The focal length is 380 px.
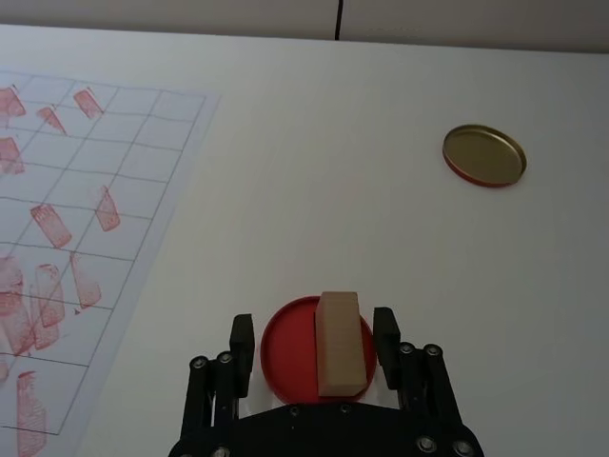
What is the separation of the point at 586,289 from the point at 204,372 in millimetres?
253

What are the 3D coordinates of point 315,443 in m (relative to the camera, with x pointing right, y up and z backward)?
(0.004, -0.063, -0.110)

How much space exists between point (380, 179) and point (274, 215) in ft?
0.29

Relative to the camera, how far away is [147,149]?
0.956 feet

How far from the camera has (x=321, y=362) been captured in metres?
0.19

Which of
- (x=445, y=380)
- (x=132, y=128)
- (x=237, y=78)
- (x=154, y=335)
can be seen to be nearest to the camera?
(x=445, y=380)

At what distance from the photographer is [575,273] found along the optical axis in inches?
10.13

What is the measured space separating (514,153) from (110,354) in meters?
0.33

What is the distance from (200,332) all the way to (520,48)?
17.09 inches

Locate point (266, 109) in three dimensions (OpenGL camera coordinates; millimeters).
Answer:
(-31, 103, -320)

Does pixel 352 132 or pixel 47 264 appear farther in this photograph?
pixel 352 132

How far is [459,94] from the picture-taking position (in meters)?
0.34

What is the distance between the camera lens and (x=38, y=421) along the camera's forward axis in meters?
0.19

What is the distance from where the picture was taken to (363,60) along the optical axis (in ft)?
1.18

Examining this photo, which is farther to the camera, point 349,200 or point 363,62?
point 363,62

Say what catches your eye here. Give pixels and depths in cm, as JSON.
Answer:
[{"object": "stamp", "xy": [341, 343], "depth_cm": 18.5}]

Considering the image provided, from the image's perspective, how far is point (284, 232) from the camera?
0.857ft

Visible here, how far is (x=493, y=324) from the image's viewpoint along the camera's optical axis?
23.4cm
